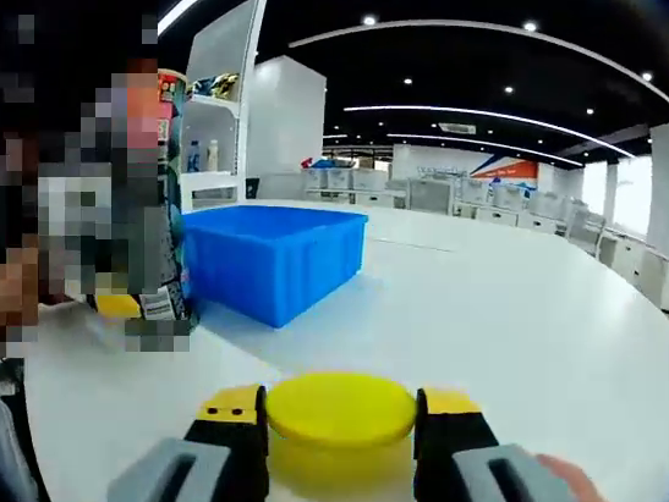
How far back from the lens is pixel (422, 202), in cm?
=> The depth of pixel (422, 202) is 226.3 centimeters.
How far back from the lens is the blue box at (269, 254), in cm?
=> The depth of the blue box at (269, 254) is 17.9 centimeters.
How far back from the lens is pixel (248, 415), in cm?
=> The depth of pixel (248, 415) is 7.2 centimeters.
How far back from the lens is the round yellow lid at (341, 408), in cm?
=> The depth of the round yellow lid at (341, 408) is 8.6 centimeters.
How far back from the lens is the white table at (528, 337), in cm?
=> The depth of the white table at (528, 337) is 17.4 centimeters.
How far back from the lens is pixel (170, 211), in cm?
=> The depth of pixel (170, 211) is 15.5 centimeters.
